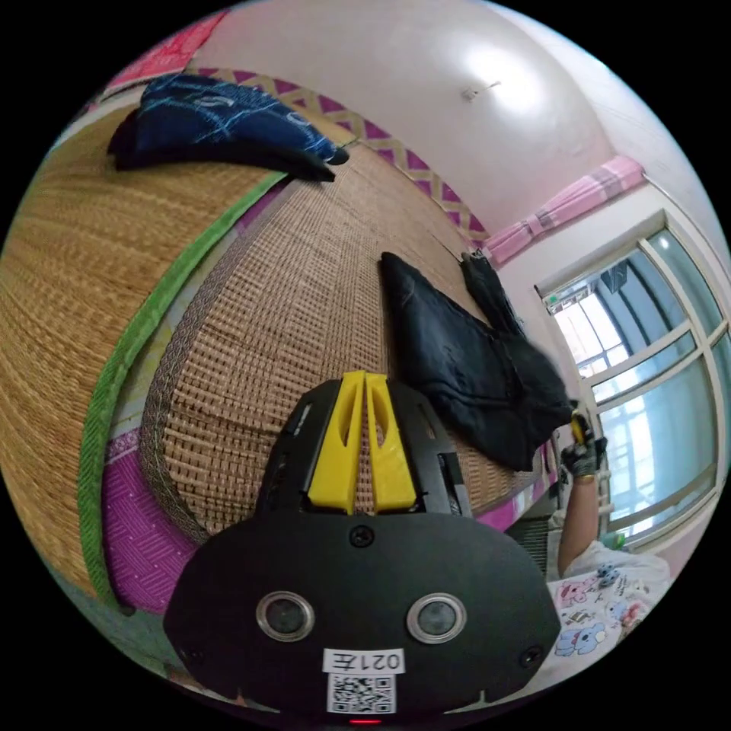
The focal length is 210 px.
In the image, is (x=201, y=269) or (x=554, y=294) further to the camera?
(x=554, y=294)

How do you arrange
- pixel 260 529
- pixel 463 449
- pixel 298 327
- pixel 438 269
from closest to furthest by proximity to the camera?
pixel 260 529 < pixel 298 327 < pixel 463 449 < pixel 438 269

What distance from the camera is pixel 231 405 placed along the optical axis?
119 mm

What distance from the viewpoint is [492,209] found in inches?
55.60

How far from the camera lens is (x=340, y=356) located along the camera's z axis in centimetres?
19.6

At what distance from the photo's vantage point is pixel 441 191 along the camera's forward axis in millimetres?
1392

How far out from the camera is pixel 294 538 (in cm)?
4.5

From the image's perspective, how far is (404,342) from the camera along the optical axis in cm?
24.8

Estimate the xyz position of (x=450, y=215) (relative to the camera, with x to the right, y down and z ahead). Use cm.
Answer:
(74.6, -144.8, 157.4)

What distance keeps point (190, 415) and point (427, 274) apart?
0.469m

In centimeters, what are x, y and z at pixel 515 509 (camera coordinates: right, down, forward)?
(33.6, 31.4, 36.2)

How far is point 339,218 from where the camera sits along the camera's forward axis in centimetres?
28.9

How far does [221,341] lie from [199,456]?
3.00 inches

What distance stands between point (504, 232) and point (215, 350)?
2.258 meters

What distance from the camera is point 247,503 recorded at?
102mm

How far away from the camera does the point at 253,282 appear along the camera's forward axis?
6.18 inches

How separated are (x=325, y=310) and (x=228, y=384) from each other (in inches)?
4.64

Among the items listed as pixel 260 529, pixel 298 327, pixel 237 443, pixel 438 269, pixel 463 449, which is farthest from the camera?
pixel 438 269

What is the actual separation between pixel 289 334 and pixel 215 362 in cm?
6.4

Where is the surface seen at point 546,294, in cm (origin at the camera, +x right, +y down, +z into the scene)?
(143.6, -63.5, 131.4)

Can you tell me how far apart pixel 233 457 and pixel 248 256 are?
16.8cm

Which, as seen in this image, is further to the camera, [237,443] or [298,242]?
[298,242]
